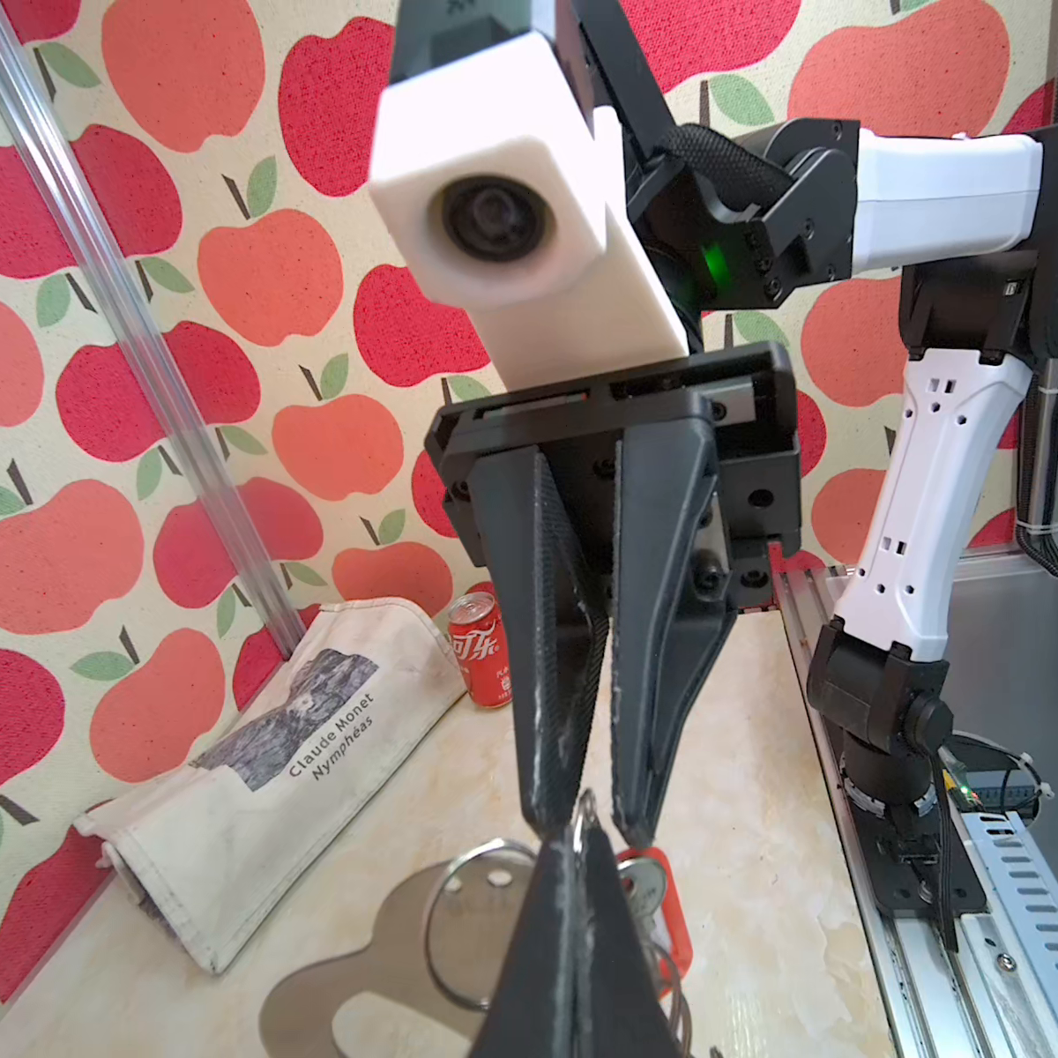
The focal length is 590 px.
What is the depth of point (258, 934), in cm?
51.3
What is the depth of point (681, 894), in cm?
45.7
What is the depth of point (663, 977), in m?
0.389
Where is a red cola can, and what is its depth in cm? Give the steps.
Pixel: (477, 626)
Endpoints: (468, 593), (493, 708)
Size in the image = sqrt((493 - 468)**2 + (708 - 593)**2) = 118 px
Actual size ~ 12.6 cm
Distance = focal length * actual size / size in the image = 590 * 12.6 / 118 = 63.0 cm
